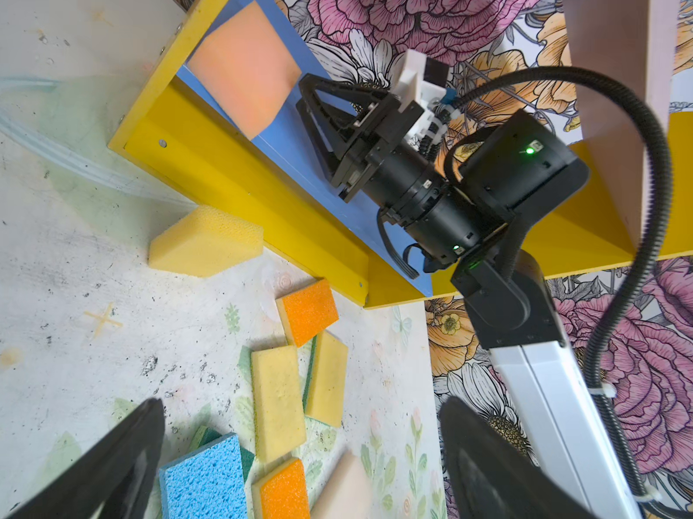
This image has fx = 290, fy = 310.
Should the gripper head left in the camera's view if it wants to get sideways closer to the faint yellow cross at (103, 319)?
Yes.
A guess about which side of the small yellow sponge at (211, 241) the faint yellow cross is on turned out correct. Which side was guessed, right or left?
Left.
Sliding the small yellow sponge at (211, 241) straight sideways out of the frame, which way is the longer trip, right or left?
Right.
